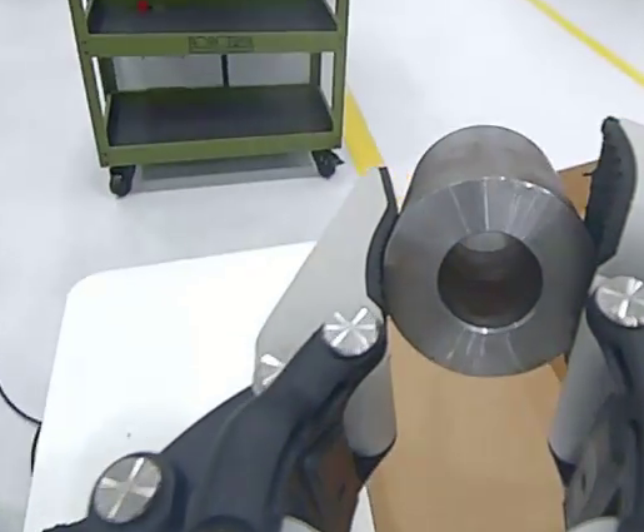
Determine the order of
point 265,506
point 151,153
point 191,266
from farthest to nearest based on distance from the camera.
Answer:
point 151,153, point 191,266, point 265,506

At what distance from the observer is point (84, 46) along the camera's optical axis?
5.006 feet

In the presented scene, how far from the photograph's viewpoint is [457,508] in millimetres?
470

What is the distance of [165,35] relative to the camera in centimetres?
153.4

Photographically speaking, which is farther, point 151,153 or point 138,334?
point 151,153

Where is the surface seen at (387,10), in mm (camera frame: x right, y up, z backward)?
(289, 1266, -2864)

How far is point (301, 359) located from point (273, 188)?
172.9 centimetres

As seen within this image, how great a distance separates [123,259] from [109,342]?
1009 mm

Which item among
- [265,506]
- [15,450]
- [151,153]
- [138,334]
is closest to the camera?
[265,506]

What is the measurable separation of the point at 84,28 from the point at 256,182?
0.584 metres

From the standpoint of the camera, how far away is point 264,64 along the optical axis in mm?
1905

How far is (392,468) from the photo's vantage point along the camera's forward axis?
49.9 centimetres

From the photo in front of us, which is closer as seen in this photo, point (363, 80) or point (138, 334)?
point (138, 334)

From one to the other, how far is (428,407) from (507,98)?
1.918m

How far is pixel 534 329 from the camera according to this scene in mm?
107

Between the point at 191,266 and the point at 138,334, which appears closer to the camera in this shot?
the point at 138,334

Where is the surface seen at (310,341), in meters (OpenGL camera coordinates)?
(-0.002, -0.011, -0.092)

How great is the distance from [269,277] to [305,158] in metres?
1.285

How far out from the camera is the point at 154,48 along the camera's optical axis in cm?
154.3

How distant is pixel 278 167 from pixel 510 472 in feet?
4.928

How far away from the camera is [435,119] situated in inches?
81.24

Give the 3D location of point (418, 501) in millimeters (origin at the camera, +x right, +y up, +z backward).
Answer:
(72, -177, -478)

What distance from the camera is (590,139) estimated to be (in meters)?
1.969
